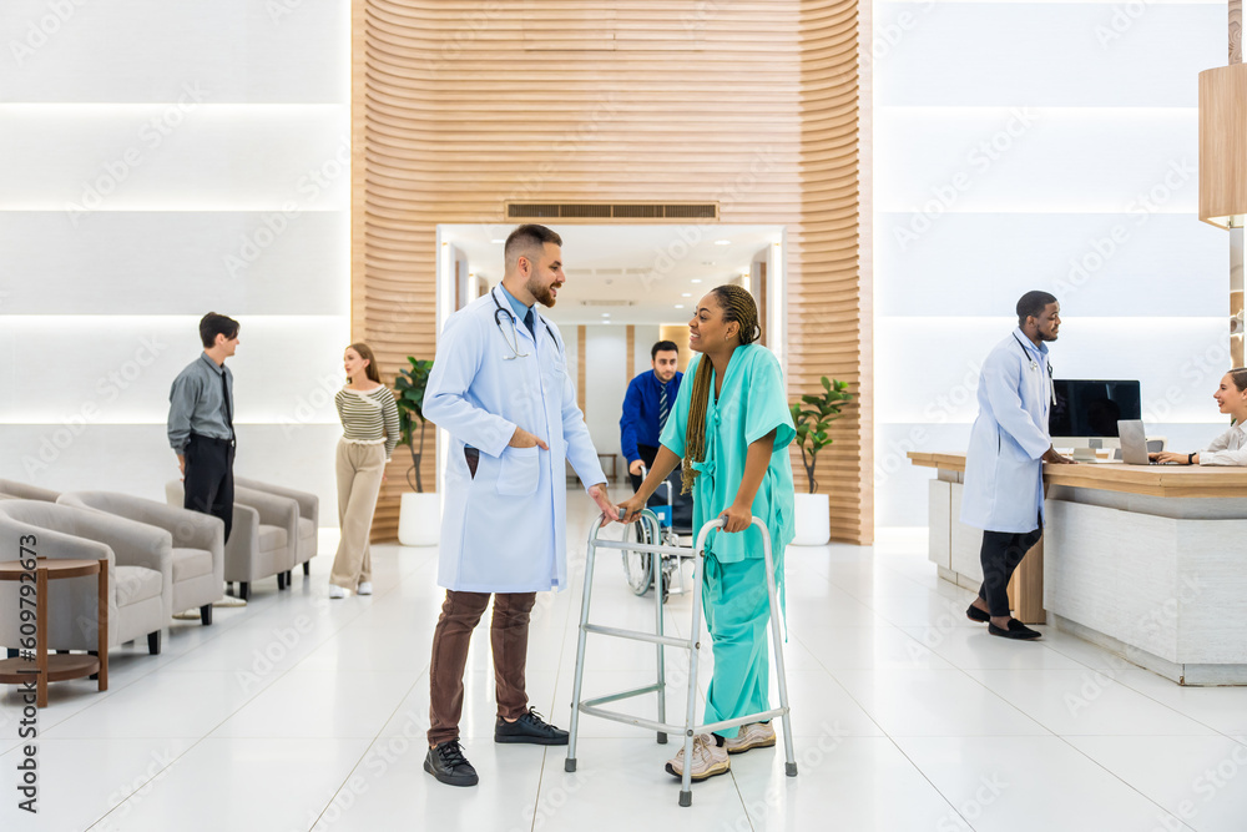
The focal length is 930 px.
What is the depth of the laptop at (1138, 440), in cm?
483.2
